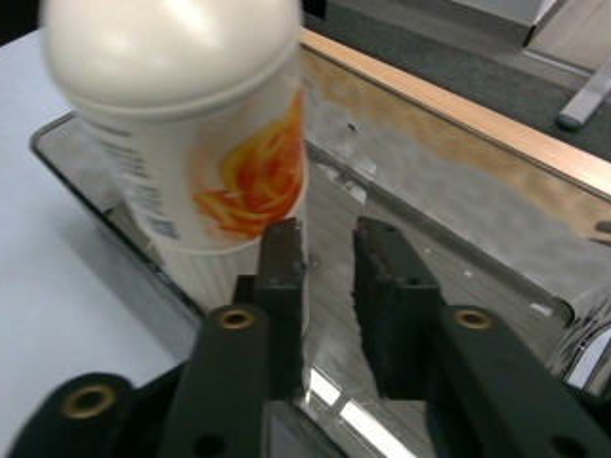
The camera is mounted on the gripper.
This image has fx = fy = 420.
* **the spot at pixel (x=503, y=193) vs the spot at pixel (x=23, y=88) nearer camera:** the spot at pixel (x=503, y=193)
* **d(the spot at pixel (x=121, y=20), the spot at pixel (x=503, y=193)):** 0.194 m
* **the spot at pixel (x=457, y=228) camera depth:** 0.255 m
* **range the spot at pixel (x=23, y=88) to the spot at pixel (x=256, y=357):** 0.407 m
